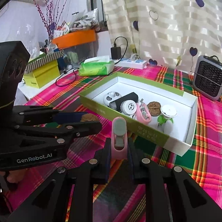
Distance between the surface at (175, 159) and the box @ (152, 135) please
57 millimeters
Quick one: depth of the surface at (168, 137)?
127 millimeters
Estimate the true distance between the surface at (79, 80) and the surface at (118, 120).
320 millimeters
